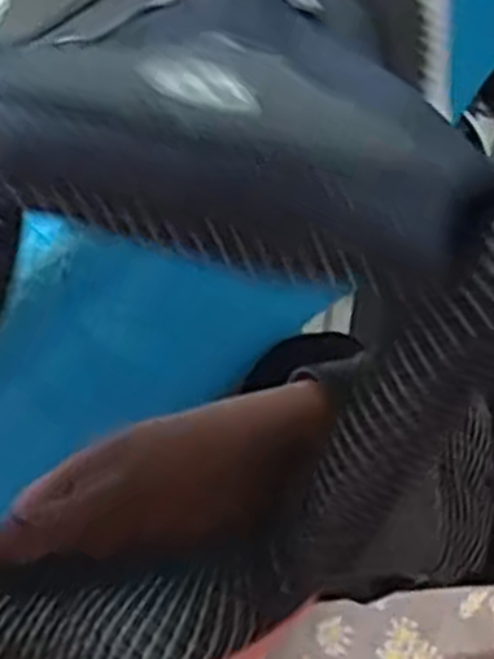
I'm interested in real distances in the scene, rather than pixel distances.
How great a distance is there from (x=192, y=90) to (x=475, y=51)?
0.803 m

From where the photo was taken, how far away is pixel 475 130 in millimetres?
1050

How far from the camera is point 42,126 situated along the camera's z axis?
0.152 metres

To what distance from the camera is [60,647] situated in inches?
7.51

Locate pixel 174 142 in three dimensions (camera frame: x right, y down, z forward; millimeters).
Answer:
(-11, -29, 151)

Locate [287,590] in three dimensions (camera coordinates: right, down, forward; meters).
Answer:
(0.008, 0.051, 0.198)

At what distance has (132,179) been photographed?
0.499 ft

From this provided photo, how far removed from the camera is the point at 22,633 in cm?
19.3

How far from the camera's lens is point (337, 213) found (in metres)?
0.156

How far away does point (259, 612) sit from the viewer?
0.641ft

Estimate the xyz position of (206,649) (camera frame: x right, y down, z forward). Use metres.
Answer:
(-0.007, 0.058, 0.187)

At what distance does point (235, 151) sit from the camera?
5.99 inches

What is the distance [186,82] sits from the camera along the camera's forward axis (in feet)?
0.542
